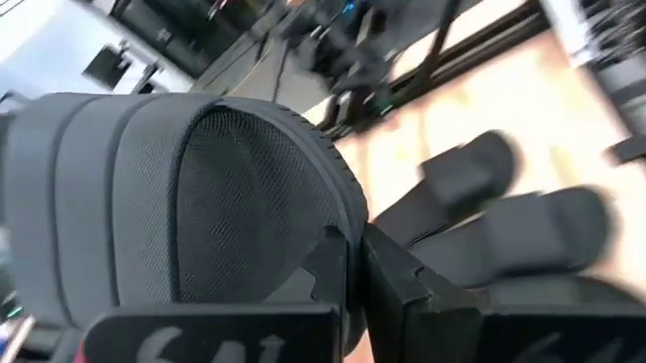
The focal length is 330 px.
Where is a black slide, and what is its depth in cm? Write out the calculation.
Pixel: (539, 233)
Edges: (503, 199), (516, 274)
Size in the image = √((516 − 503)² + (274 − 199)²) = 76 px
Actual size ≈ 8.9 cm
Distance from the camera = focal length × actual size / size in the image = 330 × 8.9 / 76 = 38.6 cm
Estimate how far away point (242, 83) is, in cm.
469.7
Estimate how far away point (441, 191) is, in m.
0.457
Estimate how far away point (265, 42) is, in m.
4.909
